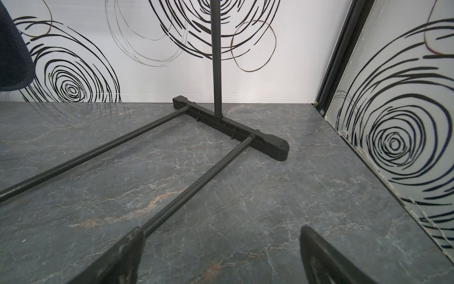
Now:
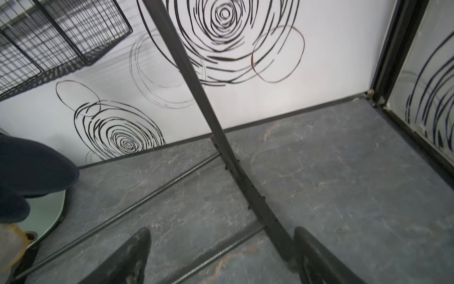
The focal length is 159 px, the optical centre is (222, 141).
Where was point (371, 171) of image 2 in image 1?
[310, 145]
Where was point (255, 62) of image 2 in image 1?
[233, 45]
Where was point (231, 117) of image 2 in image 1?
[201, 94]
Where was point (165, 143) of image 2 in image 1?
[121, 101]
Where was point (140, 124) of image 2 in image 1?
[96, 70]
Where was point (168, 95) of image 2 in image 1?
[140, 47]
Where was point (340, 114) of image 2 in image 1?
[293, 109]
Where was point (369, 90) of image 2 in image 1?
[314, 102]
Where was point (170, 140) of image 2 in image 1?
[127, 100]
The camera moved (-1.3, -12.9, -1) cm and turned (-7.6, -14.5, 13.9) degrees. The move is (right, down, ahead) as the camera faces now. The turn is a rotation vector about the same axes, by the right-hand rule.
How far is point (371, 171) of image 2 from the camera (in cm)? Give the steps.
Same point in image 1: (310, 145)
Lens distortion: small
With the camera's turn undone = (310, 145) rotated by (7.6, 14.5, -13.9) degrees = (370, 91)
Disparity in y = 91 - 171 = -80 px
Pixels from centre = 91 - 141 = -50 px
Depth = (focal length * move down - pixels from centre * move ahead) / disparity = (159 * (-12.9) - (-50) * (-1)) / (-80) = (-2051.1 - 50) / (-80) = -2101.1 / (-80) = 26.3 cm
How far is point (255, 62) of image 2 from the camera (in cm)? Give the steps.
Same point in image 1: (233, 45)
Lens distortion: small, but non-square pixels can throw off triangulation
Estimated depth ≈ 39.2 cm
